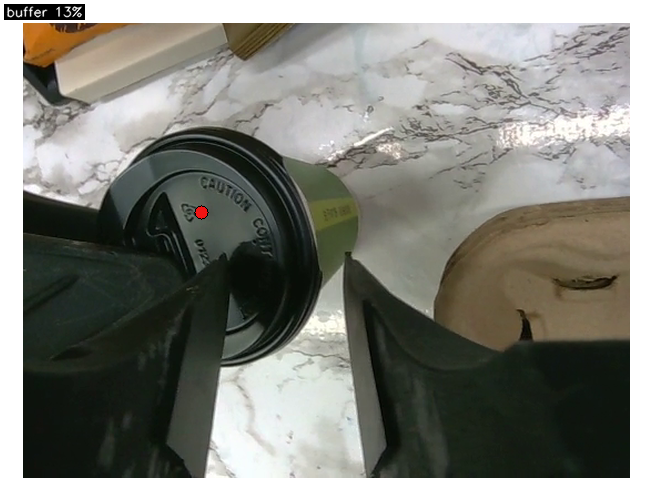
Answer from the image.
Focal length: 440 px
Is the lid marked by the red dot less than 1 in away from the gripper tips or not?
No.

